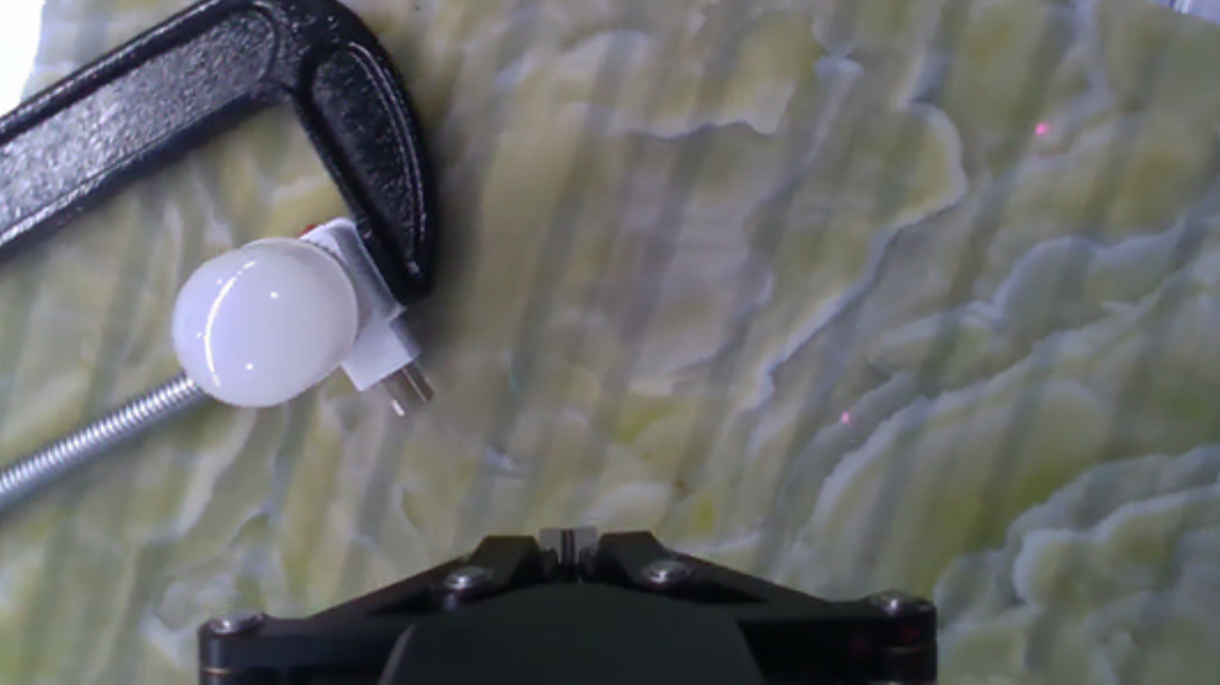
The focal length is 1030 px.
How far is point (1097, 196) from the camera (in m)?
0.407
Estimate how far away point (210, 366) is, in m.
0.308
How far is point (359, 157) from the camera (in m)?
0.391
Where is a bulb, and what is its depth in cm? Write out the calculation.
Location: (267, 318)
Endpoints: (181, 364), (350, 280)
Size in pixels = √((350 - 181)² + (364 - 280)²) = 189 px
Actual size ≈ 5.5 cm
Distance = focal length · actual size / size in pixels = 1030 · 5.5 / 189 = 30.0 cm
